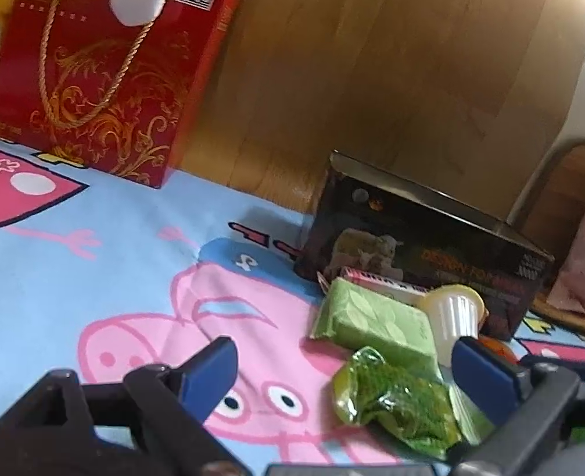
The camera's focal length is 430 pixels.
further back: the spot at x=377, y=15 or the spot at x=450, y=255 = The spot at x=377, y=15
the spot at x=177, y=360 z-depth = 19.5 cm
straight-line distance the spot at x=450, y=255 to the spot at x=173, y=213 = 22.1 cm
